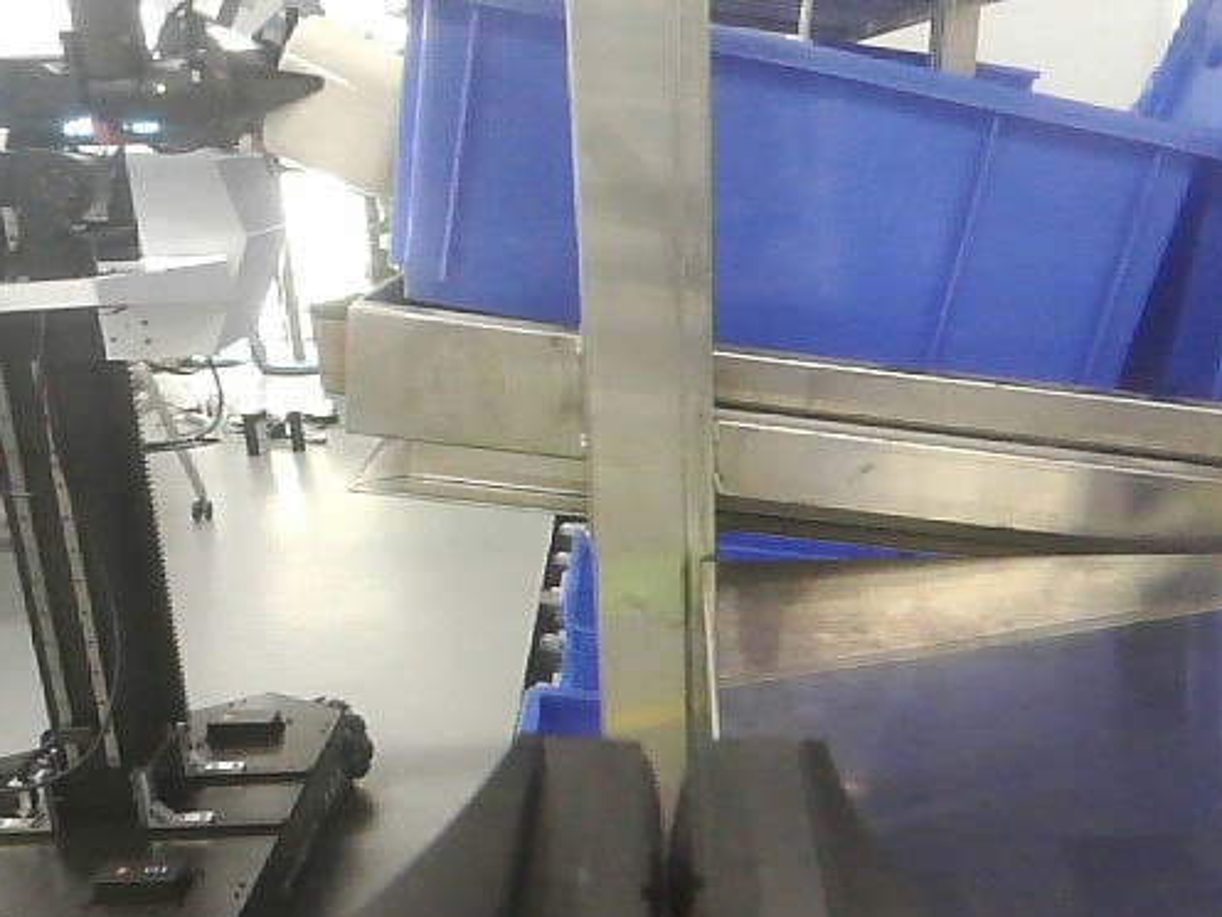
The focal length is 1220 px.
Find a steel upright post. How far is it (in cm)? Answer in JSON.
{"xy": [644, 373], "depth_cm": 55.7}
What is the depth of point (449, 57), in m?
0.60
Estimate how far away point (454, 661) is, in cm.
202.2
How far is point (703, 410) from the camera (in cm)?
56.9
